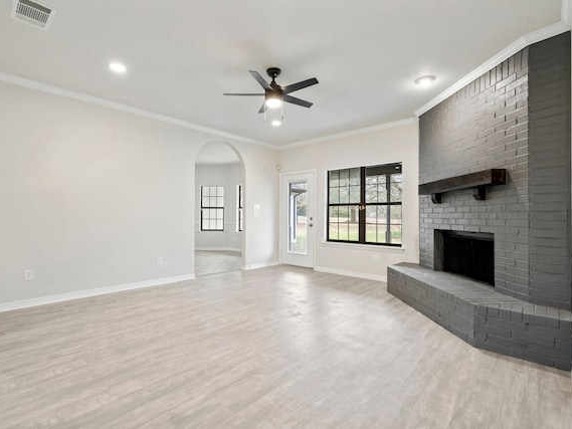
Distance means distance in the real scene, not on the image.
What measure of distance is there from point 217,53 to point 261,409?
3190 mm

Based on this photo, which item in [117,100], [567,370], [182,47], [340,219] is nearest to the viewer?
[567,370]

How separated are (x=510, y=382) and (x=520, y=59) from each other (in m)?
2.92

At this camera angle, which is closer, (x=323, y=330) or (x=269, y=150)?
(x=323, y=330)

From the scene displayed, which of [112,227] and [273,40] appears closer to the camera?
[273,40]

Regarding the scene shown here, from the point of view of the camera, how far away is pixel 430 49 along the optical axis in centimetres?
309

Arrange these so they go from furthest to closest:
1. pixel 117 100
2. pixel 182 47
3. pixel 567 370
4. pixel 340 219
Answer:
1. pixel 340 219
2. pixel 117 100
3. pixel 182 47
4. pixel 567 370

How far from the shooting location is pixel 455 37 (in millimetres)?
2876

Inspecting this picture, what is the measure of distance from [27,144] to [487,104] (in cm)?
559

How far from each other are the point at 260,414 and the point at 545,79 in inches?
143

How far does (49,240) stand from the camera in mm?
3918

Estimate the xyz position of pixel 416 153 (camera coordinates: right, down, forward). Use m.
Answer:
(2.21, -1.04, 5.13)

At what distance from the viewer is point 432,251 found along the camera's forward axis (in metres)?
4.41

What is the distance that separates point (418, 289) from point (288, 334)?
6.04 ft

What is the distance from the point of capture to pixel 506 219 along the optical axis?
10.1 ft

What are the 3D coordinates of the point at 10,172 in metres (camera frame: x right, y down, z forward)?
(-3.43, -0.53, 3.63)

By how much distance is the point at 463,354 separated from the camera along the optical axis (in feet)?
8.66

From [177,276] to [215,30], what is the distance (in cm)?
403

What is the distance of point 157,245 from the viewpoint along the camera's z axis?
5044 mm

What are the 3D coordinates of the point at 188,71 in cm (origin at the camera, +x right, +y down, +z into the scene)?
(-115, -167, 347)

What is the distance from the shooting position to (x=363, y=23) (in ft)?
8.70

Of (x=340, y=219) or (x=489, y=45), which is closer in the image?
(x=489, y=45)

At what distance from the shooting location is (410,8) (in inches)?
96.8
